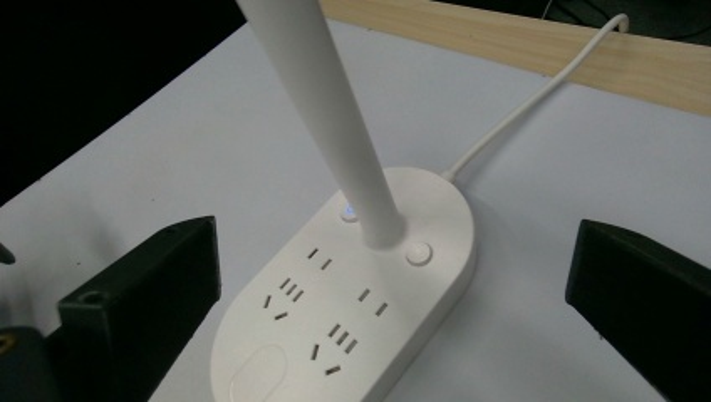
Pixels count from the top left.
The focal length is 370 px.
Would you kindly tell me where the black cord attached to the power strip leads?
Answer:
The cord is actually white; it leads to the table's far edge.
quick q: pixel (688, 196) farther from cam than the spot @ (336, 126)? Return a boolean.
Answer:
True
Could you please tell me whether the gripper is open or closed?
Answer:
The gripper is open, with a wide gap between its jaws.
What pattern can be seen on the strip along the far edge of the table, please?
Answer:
A light wood grain.
Give the range difference of pixel (86, 191) relative to pixel (508, 357). (Unit: inches) Use a full sentence.
Answer:
The additional distance from the camera to pixel (86, 191), beyond pixel (508, 357), is 7.9 inches.
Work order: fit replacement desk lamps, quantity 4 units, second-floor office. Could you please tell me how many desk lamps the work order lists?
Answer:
4 units.
